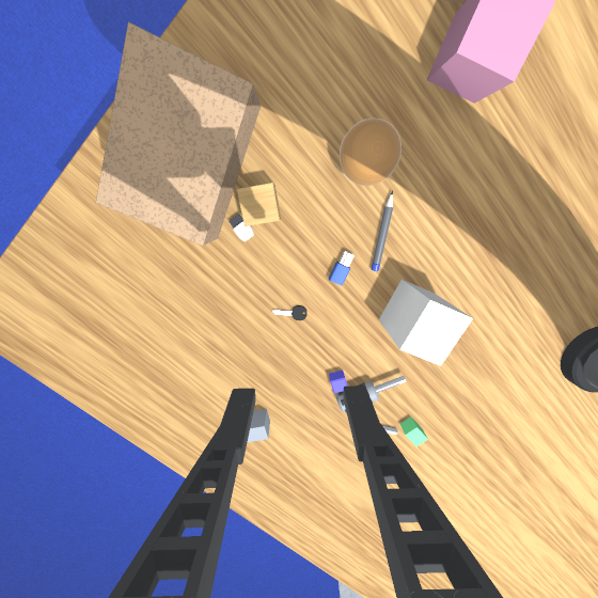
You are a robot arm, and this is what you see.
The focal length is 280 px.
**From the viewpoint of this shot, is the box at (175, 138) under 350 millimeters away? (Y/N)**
Y

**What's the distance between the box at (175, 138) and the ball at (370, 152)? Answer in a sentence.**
I'd say 164 millimeters.

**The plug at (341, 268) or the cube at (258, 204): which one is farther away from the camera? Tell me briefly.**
Looks like the plug.

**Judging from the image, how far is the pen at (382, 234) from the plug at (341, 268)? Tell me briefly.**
58 millimeters or so.

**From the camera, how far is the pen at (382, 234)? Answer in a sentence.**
That's 312 millimeters.

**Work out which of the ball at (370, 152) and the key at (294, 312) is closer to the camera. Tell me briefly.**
The ball, I think.

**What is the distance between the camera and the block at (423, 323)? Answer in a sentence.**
That's 275 millimeters.

